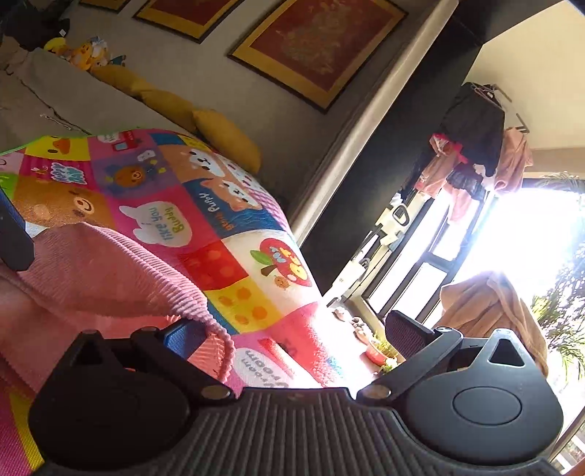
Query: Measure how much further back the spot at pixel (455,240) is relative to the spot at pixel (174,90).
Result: approximately 140cm
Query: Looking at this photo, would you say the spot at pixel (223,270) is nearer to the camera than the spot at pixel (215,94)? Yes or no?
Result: yes
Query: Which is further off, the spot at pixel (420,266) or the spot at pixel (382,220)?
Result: the spot at pixel (420,266)
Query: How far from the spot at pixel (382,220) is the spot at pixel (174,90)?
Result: approximately 147cm
